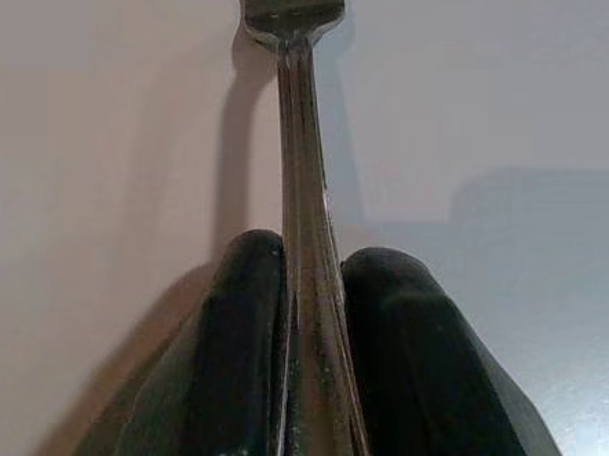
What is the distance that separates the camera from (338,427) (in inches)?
3.02

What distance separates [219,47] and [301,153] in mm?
49

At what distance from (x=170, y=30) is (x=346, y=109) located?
51mm

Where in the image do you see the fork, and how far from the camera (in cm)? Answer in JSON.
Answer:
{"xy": [294, 4], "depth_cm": 13.9}

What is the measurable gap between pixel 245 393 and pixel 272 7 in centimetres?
10.6

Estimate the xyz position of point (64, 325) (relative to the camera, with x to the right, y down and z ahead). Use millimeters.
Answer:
(-48, 19, 109)

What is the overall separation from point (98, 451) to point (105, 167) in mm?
60

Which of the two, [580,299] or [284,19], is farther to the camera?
[284,19]

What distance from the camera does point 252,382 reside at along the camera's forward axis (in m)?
0.07

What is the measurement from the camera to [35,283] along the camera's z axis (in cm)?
11.3

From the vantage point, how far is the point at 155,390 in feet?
0.22

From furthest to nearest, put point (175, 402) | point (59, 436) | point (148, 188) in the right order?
1. point (148, 188)
2. point (59, 436)
3. point (175, 402)

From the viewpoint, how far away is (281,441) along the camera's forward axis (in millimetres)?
70

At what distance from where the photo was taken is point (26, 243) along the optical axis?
0.12 m

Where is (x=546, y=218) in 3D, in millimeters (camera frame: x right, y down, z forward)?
(50, -2, 120)

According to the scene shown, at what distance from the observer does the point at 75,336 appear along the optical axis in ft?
0.35

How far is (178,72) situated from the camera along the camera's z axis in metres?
0.14
